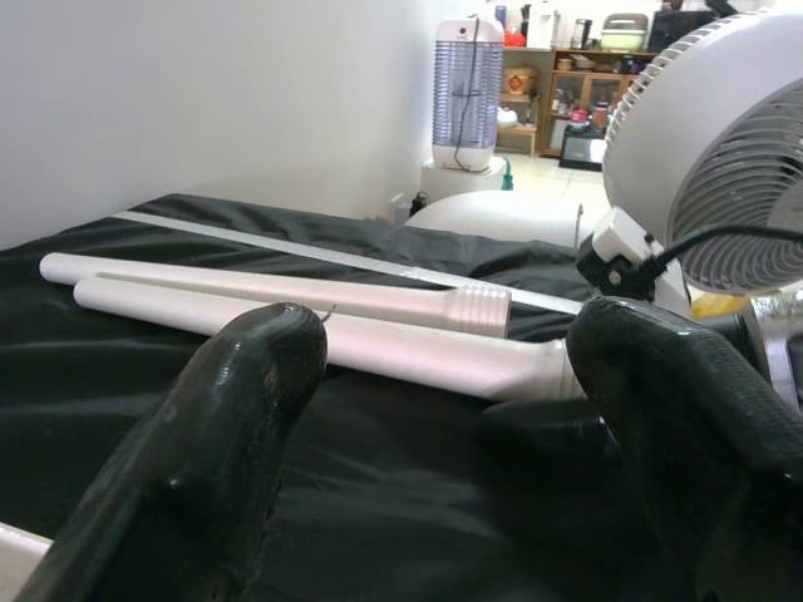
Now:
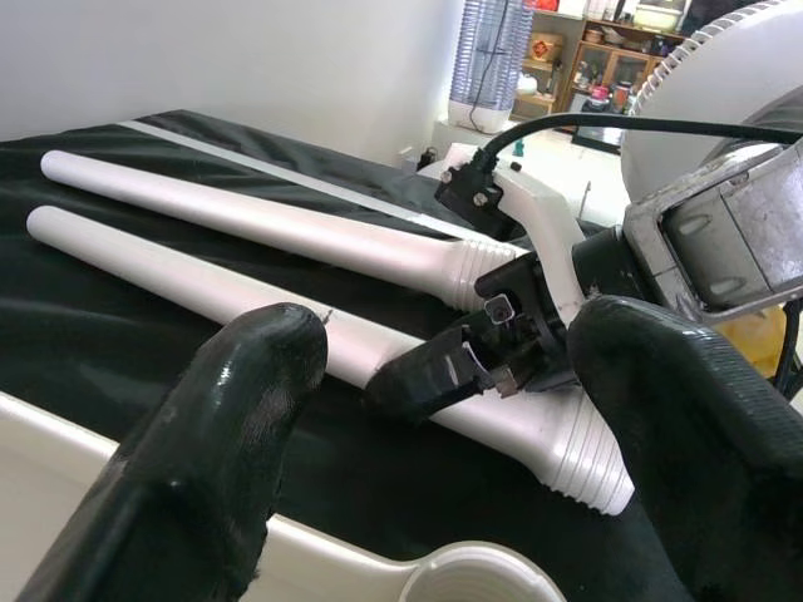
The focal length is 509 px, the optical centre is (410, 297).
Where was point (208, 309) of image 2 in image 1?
hidden
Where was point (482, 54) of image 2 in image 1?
[458, 98]
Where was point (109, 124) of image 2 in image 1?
[105, 218]
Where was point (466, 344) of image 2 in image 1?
moved
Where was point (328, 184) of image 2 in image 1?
[319, 250]
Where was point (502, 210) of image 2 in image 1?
moved
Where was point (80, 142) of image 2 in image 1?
[78, 240]
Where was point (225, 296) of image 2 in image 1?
hidden
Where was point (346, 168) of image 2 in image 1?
[337, 230]
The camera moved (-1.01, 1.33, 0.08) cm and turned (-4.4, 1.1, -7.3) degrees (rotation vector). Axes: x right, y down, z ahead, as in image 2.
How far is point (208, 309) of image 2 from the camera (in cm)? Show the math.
Match in image 1: hidden, so can't triangulate
Depth: about 30.3 cm
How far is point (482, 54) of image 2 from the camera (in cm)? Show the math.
Match in image 1: (458, 98)
Lens distortion: small
With the camera's turn undone = (458, 98) rotated by (4.4, -1.1, 7.3) degrees = (478, 59)
Disparity in y = 59 - 54 = 5 px, too small to triangulate
Depth: about 120.9 cm
